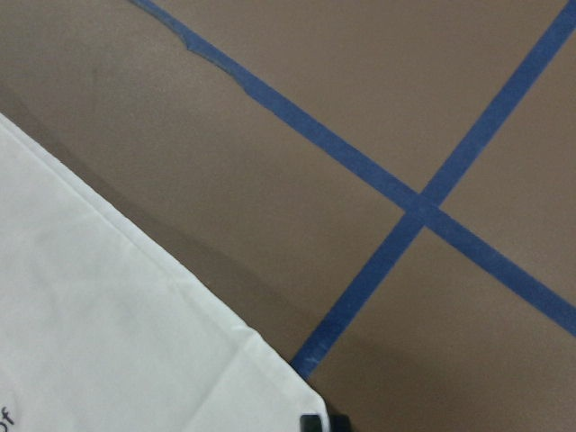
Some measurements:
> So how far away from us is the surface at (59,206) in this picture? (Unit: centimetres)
I'd say 19.7 cm.
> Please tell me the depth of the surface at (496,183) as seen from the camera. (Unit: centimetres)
Close to 18.5 cm.
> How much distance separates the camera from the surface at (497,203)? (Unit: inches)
It's about 7.2 in away.
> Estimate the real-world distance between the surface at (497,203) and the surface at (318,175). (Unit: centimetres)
8.0 cm
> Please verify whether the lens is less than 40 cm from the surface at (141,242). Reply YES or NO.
YES
